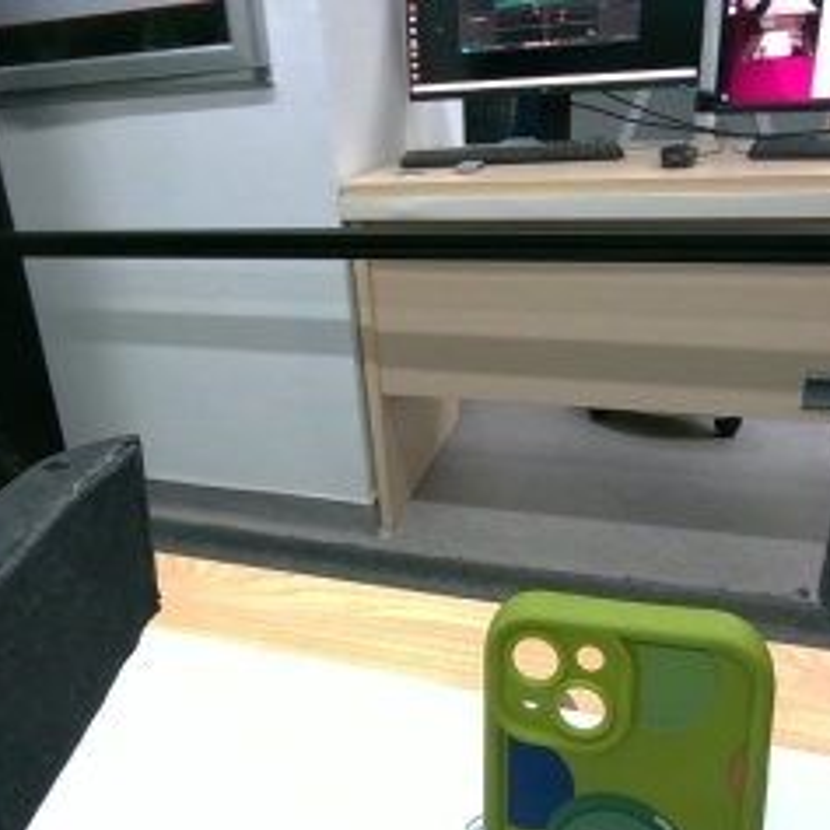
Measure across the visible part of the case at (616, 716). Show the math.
Actual span: about 7.5 cm
Edges: (485, 716), (772, 716)
Span in pixels = 772 - 485 = 287 px
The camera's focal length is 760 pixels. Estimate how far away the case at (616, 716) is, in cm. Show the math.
Depth = focal length * actual span / span in pixels = 760 * 7.5 / 287 = 19.9 cm
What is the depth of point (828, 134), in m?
1.393
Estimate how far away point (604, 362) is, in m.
1.384
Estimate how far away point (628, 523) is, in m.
1.649
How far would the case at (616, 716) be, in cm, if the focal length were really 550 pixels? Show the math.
Depth = focal length * actual span / span in pixels = 550 * 7.5 / 287 = 14.4 cm
